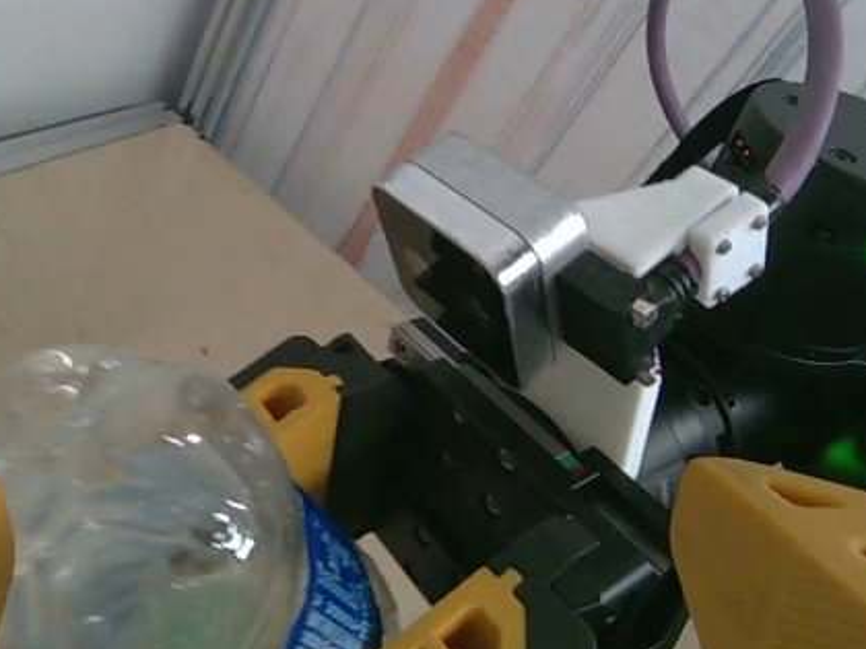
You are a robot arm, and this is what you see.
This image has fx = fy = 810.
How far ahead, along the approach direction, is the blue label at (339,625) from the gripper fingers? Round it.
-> 1 inch
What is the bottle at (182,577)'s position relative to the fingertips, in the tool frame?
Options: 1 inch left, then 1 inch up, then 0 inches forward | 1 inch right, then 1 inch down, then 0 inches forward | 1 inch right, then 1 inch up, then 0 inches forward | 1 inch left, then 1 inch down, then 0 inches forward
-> 1 inch left, then 1 inch down, then 0 inches forward
